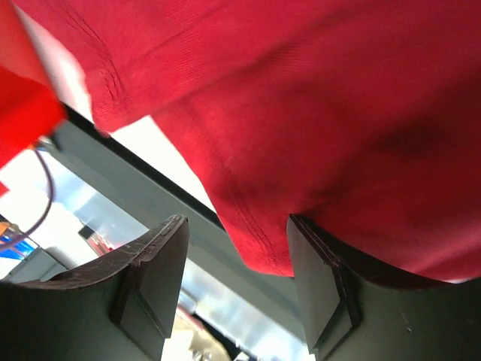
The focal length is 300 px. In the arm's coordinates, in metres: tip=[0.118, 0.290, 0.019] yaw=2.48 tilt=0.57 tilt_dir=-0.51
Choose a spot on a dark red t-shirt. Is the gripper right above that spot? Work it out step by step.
Dark red t-shirt: pixel (329, 110)
Spot straight below the gripper: (244, 208)
Gap right in the picture ~ 0.025 m
Gap up in the picture ~ 0.066 m
Picture right, in the arm's axes = (cos(yaw), sin(yaw)) = (cos(2.48), sin(2.48)) = (-0.789, 0.614)
Picture up, in the arm's axes = (-sin(yaw), cos(yaw)) = (-0.614, -0.789)
Move = gap right * picture right + gap up * picture up = 0.025 * (-0.789, 0.614) + 0.066 * (-0.614, -0.789) = (-0.060, -0.037) m
New position = tip + move = (0.118, 0.290) + (-0.060, -0.037) = (0.058, 0.253) m
Length of the move = sqrt((-0.060)**2 + (-0.037)**2) = 0.070 m
Lined up (within 0.02 m)? 0.070 >= 0.02, so no
